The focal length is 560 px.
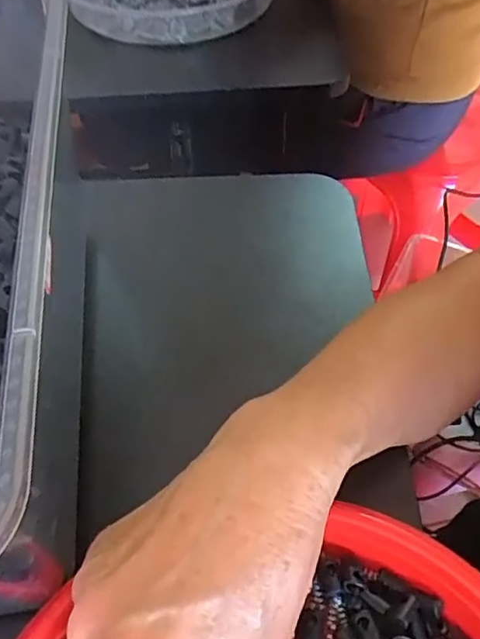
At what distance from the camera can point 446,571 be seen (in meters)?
0.23

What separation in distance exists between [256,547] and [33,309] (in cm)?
10.3

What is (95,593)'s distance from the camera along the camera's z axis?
0.18 metres

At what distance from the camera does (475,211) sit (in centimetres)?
107.7

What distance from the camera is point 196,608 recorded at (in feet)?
0.55

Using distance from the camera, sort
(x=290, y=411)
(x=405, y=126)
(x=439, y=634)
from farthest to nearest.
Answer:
(x=405, y=126), (x=439, y=634), (x=290, y=411)

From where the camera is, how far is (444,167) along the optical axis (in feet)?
2.88

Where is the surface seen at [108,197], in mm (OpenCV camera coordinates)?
(-99, -92, 434)

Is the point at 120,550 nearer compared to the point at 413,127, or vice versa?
the point at 120,550

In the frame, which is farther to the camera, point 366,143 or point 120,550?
point 366,143

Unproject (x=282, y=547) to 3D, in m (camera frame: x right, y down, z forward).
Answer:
(0.014, 0.075, 0.180)

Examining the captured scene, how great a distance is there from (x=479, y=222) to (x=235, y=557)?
108.6cm

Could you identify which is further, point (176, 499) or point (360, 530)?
point (360, 530)

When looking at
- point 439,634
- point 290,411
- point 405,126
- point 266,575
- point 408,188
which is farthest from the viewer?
point 408,188

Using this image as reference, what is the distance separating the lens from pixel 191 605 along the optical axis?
0.17 m

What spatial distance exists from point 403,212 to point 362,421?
750 millimetres

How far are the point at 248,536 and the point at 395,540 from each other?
0.10 meters

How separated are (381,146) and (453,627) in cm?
65.5

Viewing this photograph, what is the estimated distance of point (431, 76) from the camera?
74.7 centimetres

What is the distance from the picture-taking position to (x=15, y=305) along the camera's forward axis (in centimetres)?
17.7

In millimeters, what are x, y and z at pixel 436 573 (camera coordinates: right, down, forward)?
(86, 111, 236)

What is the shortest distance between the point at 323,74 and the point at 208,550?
69.5cm

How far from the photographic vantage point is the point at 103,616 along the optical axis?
16.9 centimetres
